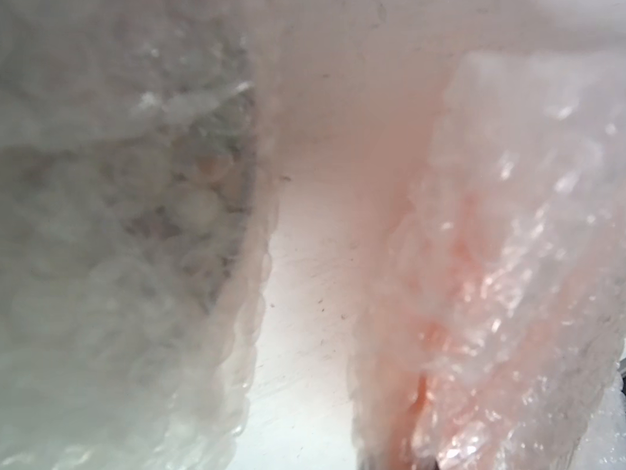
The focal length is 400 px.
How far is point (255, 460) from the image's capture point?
0.168 meters

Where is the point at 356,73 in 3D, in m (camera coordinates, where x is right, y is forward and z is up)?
(0.012, 0.103, 0.039)

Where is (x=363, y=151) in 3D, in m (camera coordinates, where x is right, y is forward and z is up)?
(0.015, 0.113, 0.022)

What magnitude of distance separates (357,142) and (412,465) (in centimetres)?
7.7

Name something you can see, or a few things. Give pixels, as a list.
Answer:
- clear whitish bubble wrap (534,242)

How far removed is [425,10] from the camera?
0.328ft

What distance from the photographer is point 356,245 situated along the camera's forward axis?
12.9 cm

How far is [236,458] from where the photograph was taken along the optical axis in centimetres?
16.3

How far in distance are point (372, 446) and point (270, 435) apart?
0.284ft

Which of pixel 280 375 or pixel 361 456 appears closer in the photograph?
pixel 361 456

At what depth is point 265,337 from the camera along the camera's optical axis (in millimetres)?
137

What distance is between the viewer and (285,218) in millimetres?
117

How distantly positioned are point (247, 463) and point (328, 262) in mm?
92

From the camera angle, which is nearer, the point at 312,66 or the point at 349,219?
the point at 312,66

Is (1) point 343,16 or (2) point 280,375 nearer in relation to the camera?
(1) point 343,16

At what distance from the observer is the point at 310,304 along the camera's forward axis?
0.136 m

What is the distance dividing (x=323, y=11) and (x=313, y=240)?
0.058 meters

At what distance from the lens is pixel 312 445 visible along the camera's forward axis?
0.175 m
